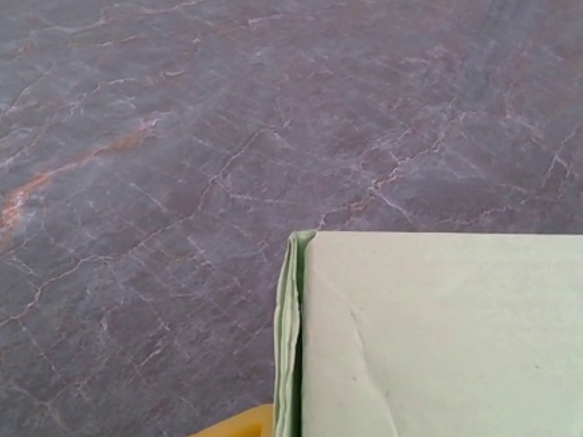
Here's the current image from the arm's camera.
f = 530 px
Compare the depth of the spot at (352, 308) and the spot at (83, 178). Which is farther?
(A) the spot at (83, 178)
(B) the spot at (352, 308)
A
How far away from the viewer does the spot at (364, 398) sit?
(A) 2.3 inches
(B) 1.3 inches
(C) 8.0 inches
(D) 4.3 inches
A
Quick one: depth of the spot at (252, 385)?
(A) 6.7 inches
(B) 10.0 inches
A
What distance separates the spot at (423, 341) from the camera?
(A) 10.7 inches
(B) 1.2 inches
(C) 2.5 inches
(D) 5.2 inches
C
